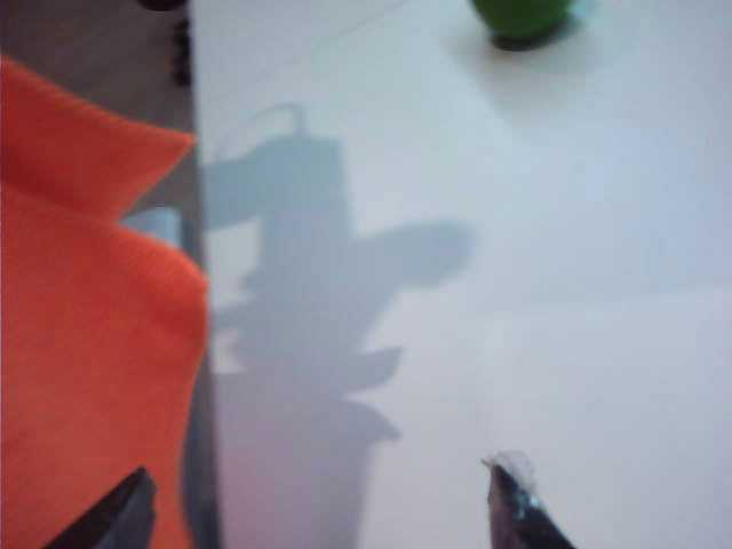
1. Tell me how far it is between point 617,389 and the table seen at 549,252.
about 7.9 centimeters
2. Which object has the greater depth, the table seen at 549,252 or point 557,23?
point 557,23
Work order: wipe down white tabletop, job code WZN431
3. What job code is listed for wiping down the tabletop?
WZN431
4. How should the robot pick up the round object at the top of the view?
Gently, gripping its sides
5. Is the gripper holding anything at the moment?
No, there is nothing between its fingers.
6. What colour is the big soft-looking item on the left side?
Bright orange
